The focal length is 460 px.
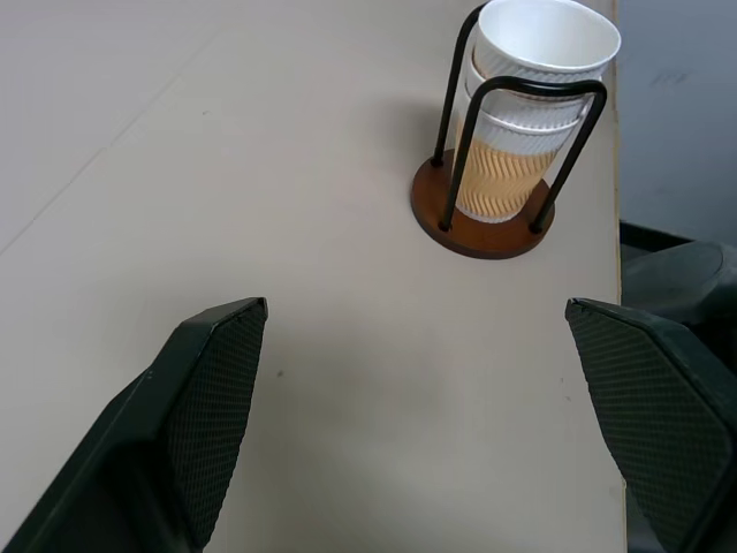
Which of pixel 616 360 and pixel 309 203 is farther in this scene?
pixel 309 203

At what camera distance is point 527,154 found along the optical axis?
253mm

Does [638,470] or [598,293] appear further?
[598,293]

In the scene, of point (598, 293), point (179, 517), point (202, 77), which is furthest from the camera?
point (202, 77)

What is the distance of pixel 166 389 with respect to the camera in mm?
63

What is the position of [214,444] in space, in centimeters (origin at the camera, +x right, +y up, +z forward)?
(-2.5, -2.7, 7.3)

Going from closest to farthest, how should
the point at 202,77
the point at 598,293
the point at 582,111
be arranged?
the point at 582,111 < the point at 598,293 < the point at 202,77

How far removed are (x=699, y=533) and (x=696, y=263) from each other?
52.2 centimetres

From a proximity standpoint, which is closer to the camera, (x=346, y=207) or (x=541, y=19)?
(x=541, y=19)

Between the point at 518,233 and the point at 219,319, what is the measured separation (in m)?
0.270

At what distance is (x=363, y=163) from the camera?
35.4cm

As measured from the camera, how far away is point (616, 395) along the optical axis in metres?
0.084

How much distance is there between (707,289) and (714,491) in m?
0.506

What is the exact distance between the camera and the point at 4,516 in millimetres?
211

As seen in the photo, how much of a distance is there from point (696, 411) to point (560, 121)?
0.209 m

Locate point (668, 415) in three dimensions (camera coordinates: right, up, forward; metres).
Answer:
(0.046, -0.021, 0.069)

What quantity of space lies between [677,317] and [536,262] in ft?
0.961

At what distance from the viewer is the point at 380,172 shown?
1.149ft

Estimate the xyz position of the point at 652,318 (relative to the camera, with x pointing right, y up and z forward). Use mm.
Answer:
(50, -7, 79)

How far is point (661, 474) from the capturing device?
71mm

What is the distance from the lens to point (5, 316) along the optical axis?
0.269 meters

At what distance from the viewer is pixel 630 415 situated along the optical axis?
7.9 cm
